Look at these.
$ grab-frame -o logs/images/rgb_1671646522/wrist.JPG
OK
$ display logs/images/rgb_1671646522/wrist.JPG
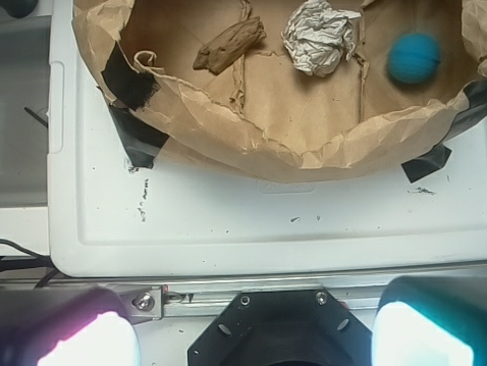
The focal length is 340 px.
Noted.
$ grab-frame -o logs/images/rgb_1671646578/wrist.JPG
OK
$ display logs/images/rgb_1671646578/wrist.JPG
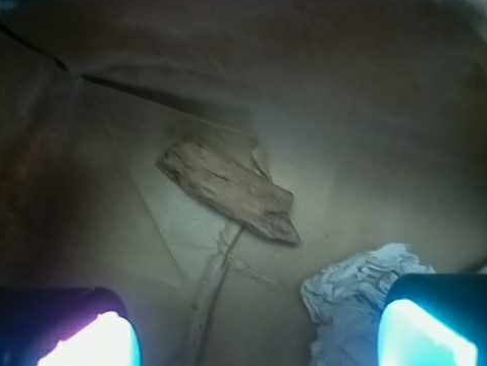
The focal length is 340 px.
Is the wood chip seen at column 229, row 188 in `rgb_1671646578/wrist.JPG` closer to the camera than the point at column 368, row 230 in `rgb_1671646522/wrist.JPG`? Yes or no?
Yes.
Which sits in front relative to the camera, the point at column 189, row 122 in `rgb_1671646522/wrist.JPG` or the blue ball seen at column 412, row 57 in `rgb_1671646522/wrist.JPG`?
The point at column 189, row 122 in `rgb_1671646522/wrist.JPG`.
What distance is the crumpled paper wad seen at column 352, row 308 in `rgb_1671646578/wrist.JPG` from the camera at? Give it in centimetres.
12.1 centimeters.
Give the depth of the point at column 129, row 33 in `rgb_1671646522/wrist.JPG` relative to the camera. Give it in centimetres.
29.1 centimeters.
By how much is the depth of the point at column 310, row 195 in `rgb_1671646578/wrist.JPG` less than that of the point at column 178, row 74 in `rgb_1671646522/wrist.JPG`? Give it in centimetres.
14.2 centimeters.
